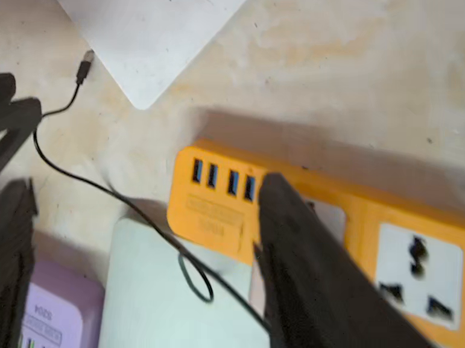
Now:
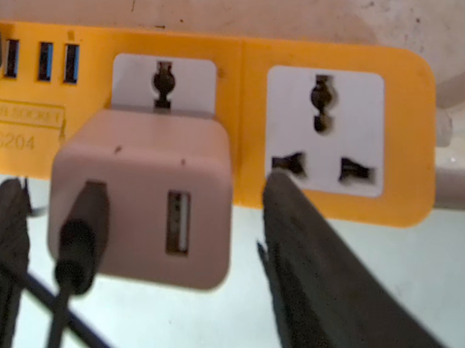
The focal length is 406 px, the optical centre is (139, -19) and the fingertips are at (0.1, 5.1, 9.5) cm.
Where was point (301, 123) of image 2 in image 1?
[401, 265]
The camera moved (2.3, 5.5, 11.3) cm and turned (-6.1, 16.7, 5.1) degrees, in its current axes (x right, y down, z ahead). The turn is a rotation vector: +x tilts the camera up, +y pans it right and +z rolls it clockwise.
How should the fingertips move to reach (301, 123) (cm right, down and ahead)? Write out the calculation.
Same point in image 1: (401, 265)
Lens distortion: small
Without the rotation = (401, 265) rotated by (6.1, -16.7, -5.1) degrees = (264, 159)
Shift in x = 264 − 301 = -37 px
Pixels from centre = 264 − 139 = 125 px
Depth = (focal length × move right − pixels from centre × move ahead) ÷ shift = (406 × 2.3 − 125 × 11.3) ÷ (-37) = (933.8 − 1412.5) ÷ (-37) = -478.7 ÷ (-37) = 12.9 cm
Right of the camera ≈ 5.1 cm
Down from the camera ≈ 4.2 cm
Offset = (right, down, depth) − fingertips = (5.1, 4.2, 12.9) − (0.1, 5.1, 9.5) = (5.0, -0.9, 3.4) cm
Between the fingers? no
